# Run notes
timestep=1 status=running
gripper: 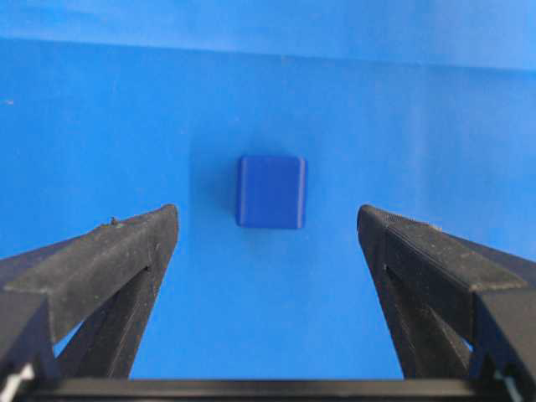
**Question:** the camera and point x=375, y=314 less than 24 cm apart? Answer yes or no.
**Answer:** no

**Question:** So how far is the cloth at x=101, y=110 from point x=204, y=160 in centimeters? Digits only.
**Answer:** 6.8

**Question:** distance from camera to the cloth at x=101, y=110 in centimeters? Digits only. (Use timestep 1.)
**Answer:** 31.7

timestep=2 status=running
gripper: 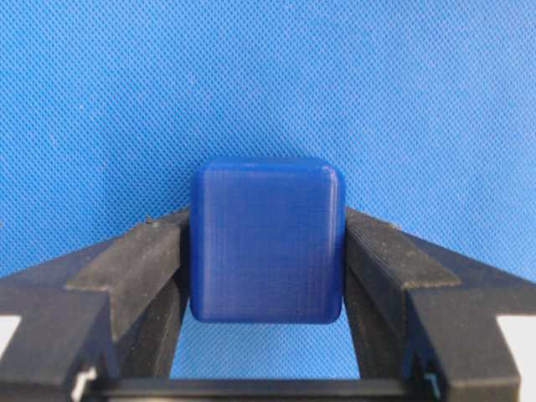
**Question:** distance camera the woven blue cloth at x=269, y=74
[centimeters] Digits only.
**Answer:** 16.5

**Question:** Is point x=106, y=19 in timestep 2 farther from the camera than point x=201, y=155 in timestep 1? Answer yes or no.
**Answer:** no

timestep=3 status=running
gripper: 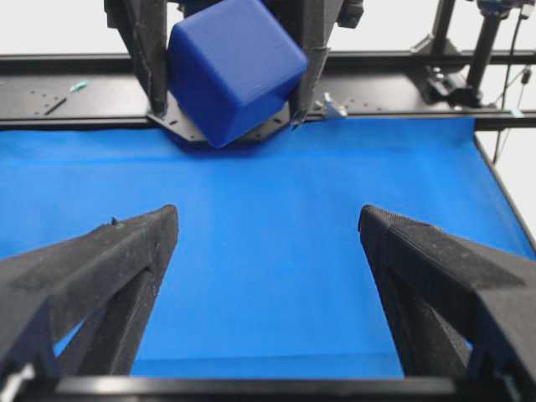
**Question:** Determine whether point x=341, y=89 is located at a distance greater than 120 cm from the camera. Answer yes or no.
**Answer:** no

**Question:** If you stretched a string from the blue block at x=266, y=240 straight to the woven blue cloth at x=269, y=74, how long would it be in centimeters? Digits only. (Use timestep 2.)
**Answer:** 6.1

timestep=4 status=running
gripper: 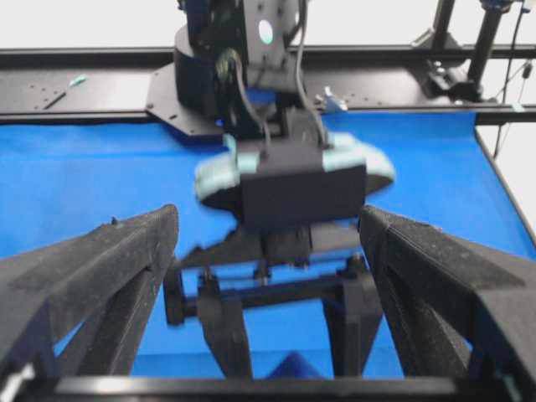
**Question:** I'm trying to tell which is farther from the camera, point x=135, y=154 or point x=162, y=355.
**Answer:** point x=135, y=154

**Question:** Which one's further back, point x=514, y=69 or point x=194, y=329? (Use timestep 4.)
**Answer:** point x=514, y=69

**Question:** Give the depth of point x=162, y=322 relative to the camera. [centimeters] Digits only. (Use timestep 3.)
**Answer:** 46.4

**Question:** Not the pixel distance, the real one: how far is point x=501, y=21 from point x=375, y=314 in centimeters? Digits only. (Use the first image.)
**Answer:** 19.7

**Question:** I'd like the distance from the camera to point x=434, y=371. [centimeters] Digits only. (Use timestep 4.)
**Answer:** 12.1

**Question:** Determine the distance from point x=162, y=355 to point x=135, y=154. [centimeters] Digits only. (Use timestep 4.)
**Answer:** 27.2

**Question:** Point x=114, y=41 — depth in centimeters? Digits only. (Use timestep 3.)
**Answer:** 87.0

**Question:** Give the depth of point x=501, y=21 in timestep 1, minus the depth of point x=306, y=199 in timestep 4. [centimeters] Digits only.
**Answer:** 8.2

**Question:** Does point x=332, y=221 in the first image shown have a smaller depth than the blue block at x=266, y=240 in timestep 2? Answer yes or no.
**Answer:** no

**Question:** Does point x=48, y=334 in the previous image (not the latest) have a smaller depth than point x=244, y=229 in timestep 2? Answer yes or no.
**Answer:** yes

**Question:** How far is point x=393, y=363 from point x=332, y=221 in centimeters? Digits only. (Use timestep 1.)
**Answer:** 9.9

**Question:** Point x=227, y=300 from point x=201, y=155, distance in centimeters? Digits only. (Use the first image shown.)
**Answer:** 9.0

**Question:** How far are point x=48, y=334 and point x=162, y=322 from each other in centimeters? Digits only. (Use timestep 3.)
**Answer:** 38.6

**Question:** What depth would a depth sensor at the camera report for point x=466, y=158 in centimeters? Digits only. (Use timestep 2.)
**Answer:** 17.2

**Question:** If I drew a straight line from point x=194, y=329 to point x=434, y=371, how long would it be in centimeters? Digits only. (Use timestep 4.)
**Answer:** 35.6

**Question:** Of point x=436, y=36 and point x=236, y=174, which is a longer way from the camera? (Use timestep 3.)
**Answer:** point x=436, y=36

